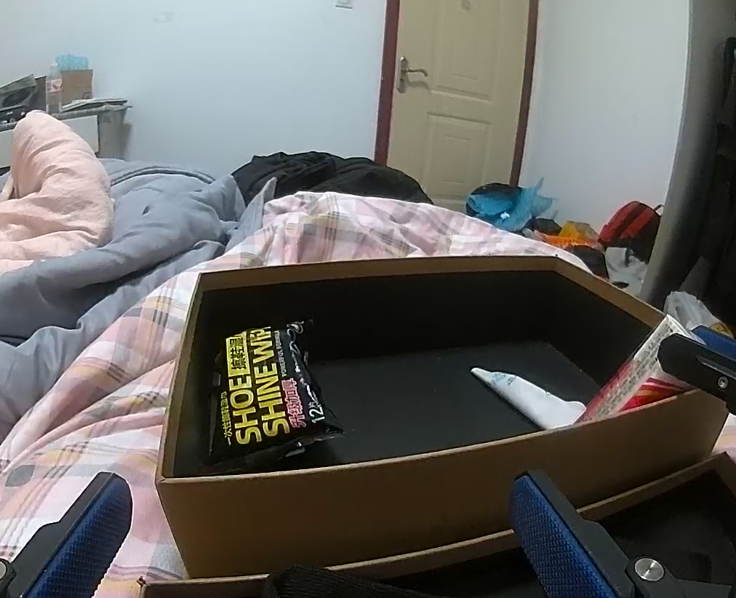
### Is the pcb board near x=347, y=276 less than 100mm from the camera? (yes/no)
Can't see any pcb board.

### Is a black shoe shine wipes pack in the frame? (yes/no)
Yes.

### What distance separates the pink blanket near x=38, y=199 from the camera? (Unit: millimetres)
347mm.

### Find a white tube and give the pixel.
x=521, y=393

### the depth at the spot at pixel x=509, y=141? (Unit: millimetres)
2144mm.

### Judge whether the spot at pixel x=28, y=193 lies more than 200mm away from the camera. (yes/no)
Yes.

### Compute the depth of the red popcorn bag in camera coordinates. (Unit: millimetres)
Can't see any red popcorn bag.

